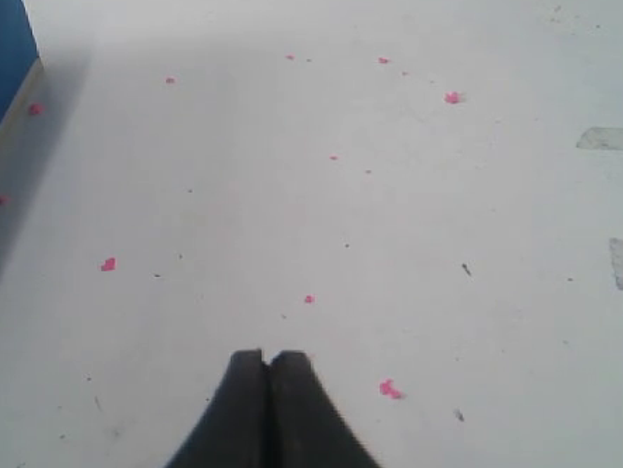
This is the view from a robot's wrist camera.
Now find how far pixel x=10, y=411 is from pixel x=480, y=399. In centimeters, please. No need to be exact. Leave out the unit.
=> 19
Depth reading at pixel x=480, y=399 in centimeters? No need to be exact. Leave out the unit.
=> 28
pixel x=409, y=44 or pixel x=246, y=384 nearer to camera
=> pixel x=246, y=384
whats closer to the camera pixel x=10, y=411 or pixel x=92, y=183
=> pixel x=10, y=411
